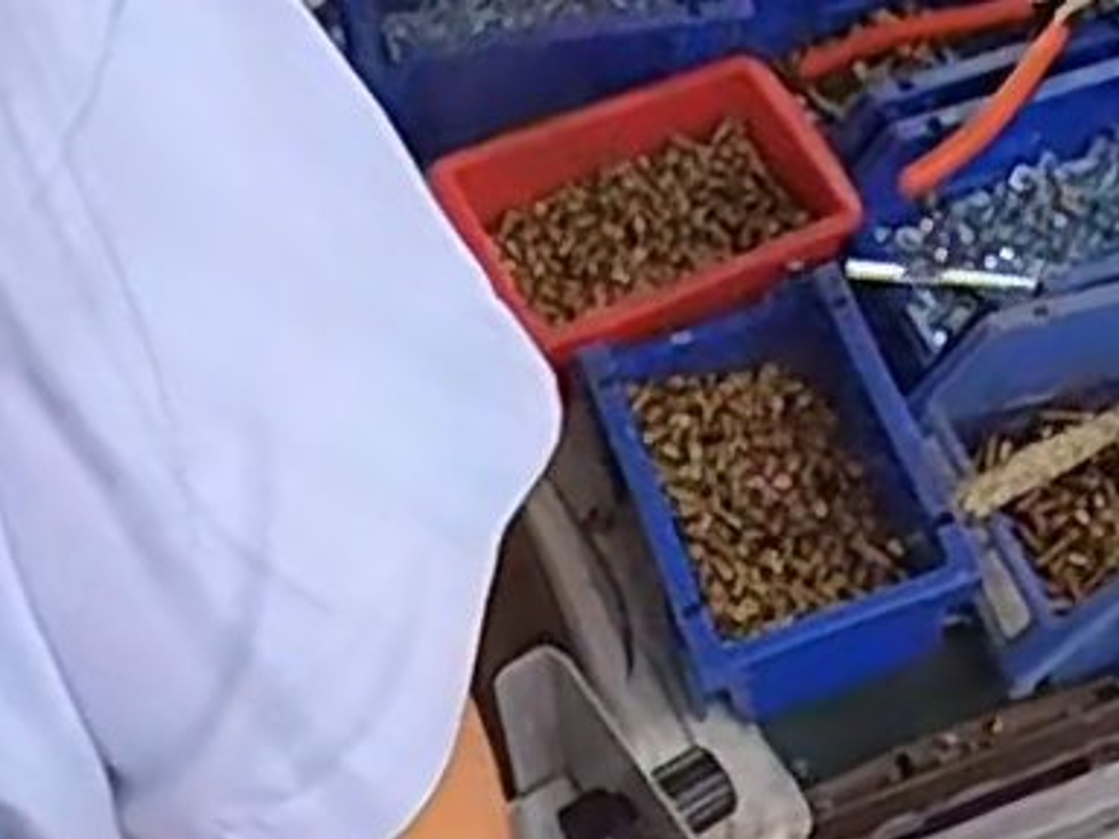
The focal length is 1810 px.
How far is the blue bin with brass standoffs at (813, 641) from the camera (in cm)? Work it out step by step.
Endpoints: (721, 316), (854, 685)
Physical span ≈ 14.0 cm
Span in pixels = √((854 - 721)² + (685 - 316)²) = 392 px
Depth = focal length · physical span / span in pixels = 1810 · 14.0 / 392 = 64.6 cm
